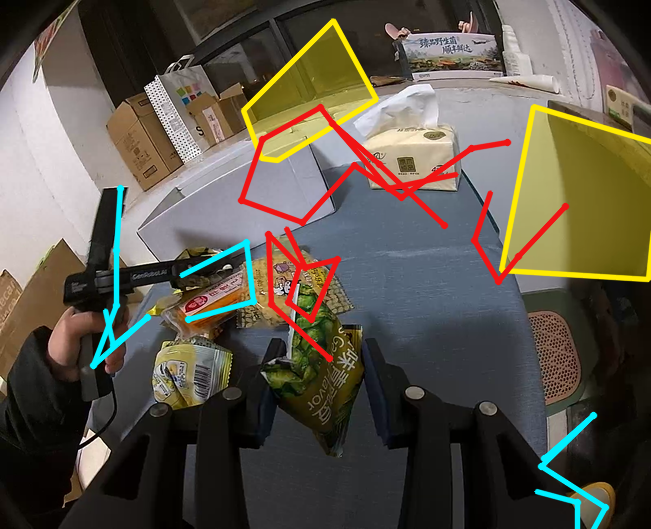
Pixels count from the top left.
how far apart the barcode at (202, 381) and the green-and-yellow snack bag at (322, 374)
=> Measured in 3D, the distance from the barcode at (202, 381) to the green-and-yellow snack bag at (322, 374) is 0.121 m.
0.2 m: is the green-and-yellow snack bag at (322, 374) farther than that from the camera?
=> nope
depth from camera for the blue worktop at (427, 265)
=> The range from the camera to the blue worktop at (427, 265) is 0.226 m.
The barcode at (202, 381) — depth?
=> In camera coordinates, the barcode at (202, 381) has a depth of 0.163 m.
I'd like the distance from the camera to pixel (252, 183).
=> The camera is separated from pixel (252, 183) by 0.298 m.
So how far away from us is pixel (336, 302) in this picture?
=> Pixel (336, 302) is at a depth of 0.229 m.
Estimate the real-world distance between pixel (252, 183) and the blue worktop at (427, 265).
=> The distance separating pixel (252, 183) and the blue worktop at (427, 265) is roughly 0.232 m.
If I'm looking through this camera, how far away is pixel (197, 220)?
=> The depth at pixel (197, 220) is 0.313 m.
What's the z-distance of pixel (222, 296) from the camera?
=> The estimated depth of pixel (222, 296) from the camera is 0.231 m.
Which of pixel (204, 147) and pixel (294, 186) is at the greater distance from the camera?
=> Between pixel (204, 147) and pixel (294, 186), the one lying at greater depth is pixel (204, 147).
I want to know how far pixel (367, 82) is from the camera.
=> The distance between the lens and pixel (367, 82) is 0.718 m.
